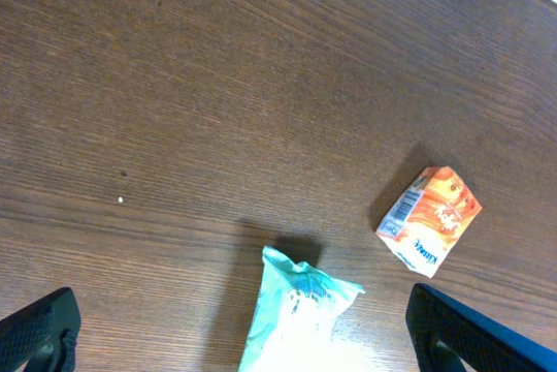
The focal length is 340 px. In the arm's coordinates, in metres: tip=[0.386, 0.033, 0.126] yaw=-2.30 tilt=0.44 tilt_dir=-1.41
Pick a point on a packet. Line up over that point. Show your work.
Packet: pixel (431, 215)
Where the gripper would land: (185, 213)
Error right in the picture ≈ 0.185 m
Error up in the picture ≈ -0.005 m
Picture right, in the arm's axes = (cos(yaw), sin(yaw)) = (cos(-2.30), sin(-2.30)) = (-0.666, -0.746)
Picture up, in the arm's axes = (-sin(yaw), cos(yaw)) = (0.746, -0.666)
Move = error right × picture right + error up × picture up = 0.185 × (-0.666, -0.746) + (-0.005) × (0.746, -0.666) = (-0.127, -0.135) m
Goal = tip + move = (0.386, 0.033) + (-0.127, -0.135) = (0.259, -0.102) m
Distance to move = √((-0.127)² + (-0.135)²) = 0.185 m
Lined up before the move (within 0.02 m)? 0.185 ≥ 0.02, so no
